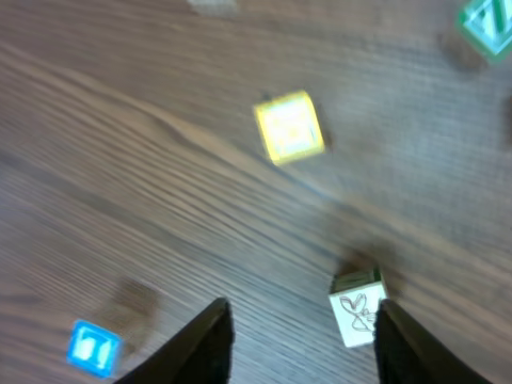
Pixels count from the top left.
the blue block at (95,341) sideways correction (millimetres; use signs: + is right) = -130
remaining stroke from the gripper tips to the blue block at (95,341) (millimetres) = 83
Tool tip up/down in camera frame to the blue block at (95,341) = down
